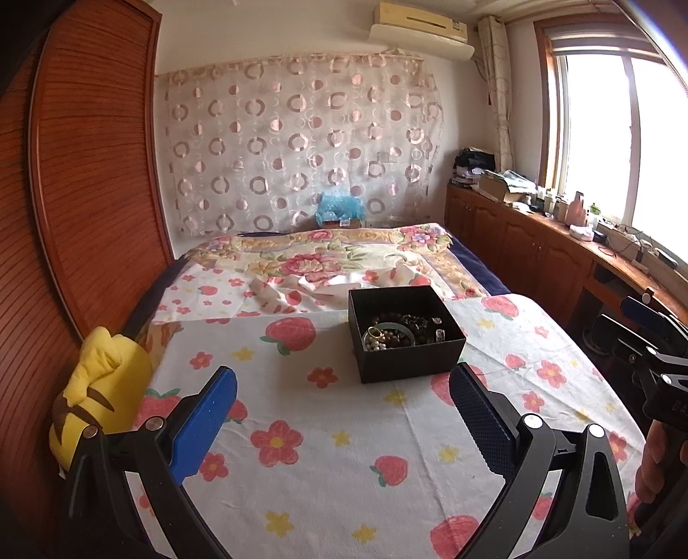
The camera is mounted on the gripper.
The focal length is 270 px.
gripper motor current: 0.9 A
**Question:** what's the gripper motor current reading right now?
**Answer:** 0.9 A

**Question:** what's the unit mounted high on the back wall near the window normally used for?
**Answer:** Cooling or heating the room

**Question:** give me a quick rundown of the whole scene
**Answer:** It's a bedroom with a bed and a surface covered in a white cloth printed with strawberries and flowers, with an open black box of jewelry-like items on it. Reddish-brown wooden doors and a yellow plush are on the left, and a cluttered wooden counter runs under a bright window on the right. Gripper jaws show in the foreground, and someone's fingers are visible at the right edge.

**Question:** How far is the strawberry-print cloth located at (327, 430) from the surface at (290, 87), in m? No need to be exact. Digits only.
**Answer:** 2.1

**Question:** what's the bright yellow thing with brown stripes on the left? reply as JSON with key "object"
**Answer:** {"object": "plush toy"}

